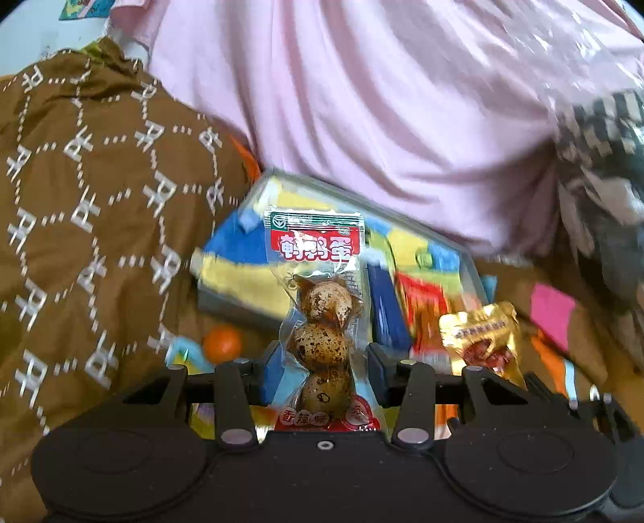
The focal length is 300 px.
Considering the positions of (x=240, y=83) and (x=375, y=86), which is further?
(x=375, y=86)

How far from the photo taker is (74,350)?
0.157 metres

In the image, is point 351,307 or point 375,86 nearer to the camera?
point 351,307

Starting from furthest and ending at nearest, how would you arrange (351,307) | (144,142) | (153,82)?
(153,82)
(144,142)
(351,307)

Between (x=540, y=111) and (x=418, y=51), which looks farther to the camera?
(x=540, y=111)

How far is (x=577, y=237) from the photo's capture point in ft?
1.311

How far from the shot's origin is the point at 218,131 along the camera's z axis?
1.010ft

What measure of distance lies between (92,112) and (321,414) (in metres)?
0.334

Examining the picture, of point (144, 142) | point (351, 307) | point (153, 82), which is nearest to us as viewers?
point (351, 307)

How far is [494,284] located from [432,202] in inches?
6.56

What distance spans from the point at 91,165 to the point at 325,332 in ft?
0.842

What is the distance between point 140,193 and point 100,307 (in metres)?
0.107

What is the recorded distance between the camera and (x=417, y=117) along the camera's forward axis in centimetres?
41.2

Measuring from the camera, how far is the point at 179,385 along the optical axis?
0.080m

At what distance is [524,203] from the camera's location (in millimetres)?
517

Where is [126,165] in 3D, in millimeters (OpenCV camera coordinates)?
(-183, -104, 219)

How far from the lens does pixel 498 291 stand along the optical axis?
39.5cm

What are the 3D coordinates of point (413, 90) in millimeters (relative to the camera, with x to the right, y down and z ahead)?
(141, -297, 398)

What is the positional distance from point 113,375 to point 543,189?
0.744m

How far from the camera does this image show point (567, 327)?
35.2 centimetres

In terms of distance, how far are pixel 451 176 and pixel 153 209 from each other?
1.462 feet

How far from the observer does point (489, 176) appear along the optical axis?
478 mm

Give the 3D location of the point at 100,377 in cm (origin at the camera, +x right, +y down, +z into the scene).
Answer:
(-16.2, 7.2, 16.4)
